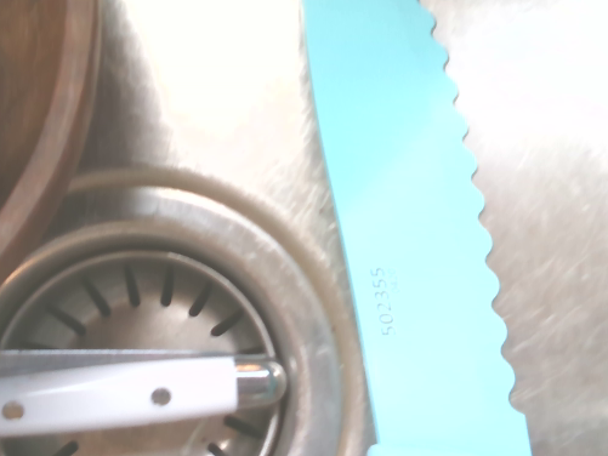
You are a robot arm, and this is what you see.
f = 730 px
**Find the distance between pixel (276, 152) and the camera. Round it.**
20 centimetres

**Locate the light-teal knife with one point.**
(407, 249)

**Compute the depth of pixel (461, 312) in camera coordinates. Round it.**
18 centimetres

